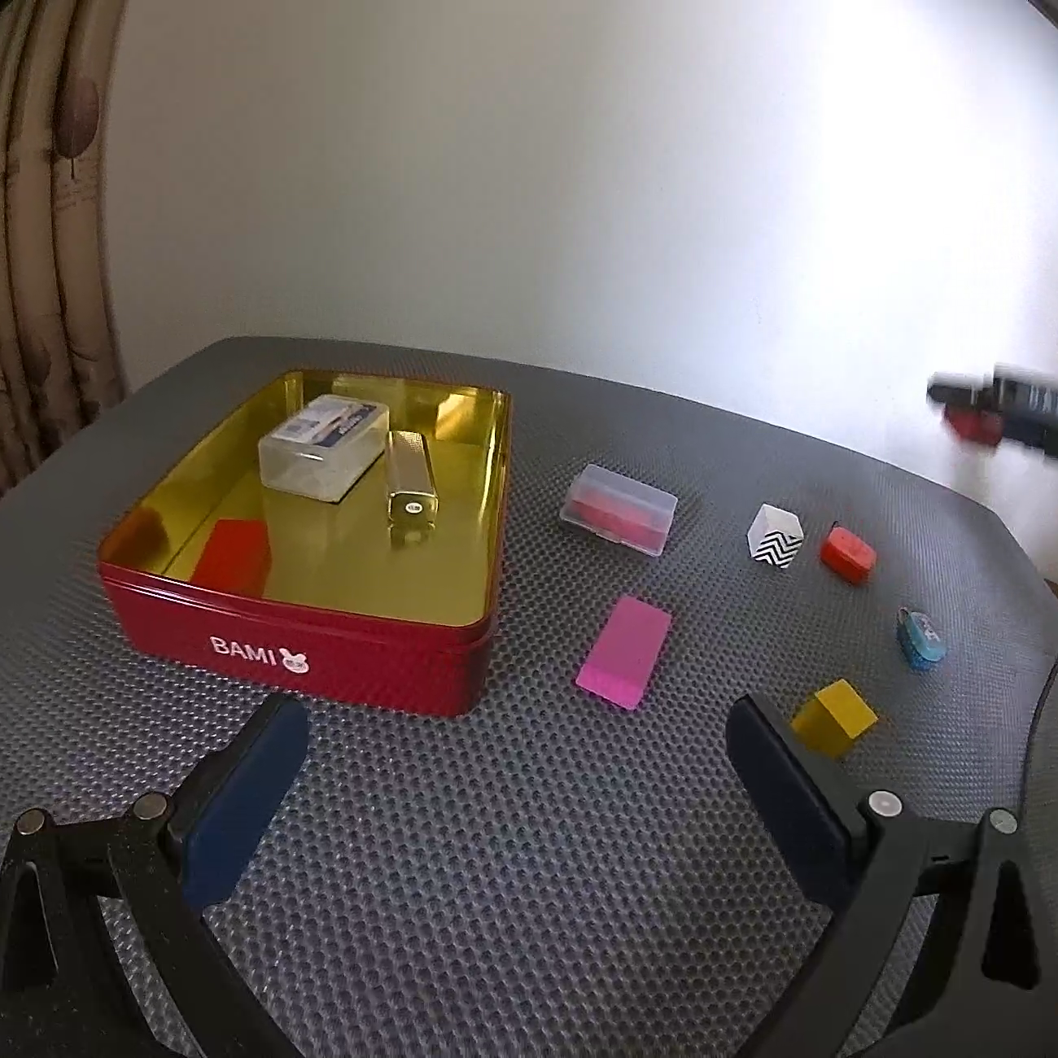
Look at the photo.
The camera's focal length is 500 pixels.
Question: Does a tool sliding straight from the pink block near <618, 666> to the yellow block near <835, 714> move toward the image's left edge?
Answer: no

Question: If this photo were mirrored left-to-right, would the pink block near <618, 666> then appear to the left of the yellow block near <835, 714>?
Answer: no

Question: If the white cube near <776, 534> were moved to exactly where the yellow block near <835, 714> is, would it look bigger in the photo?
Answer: yes

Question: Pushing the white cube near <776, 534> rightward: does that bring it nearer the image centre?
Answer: no

